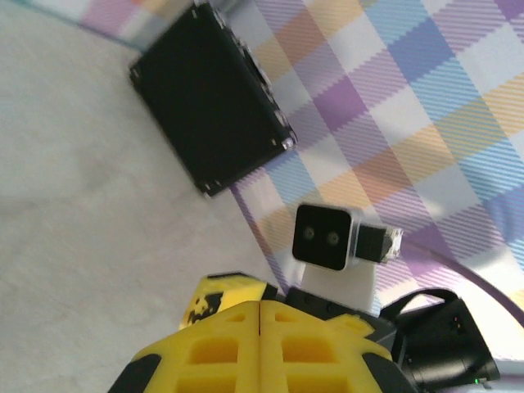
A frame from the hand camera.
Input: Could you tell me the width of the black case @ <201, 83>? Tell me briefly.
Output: About 8.5 inches.
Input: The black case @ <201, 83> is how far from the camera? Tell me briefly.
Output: I'd estimate 22.2 inches.
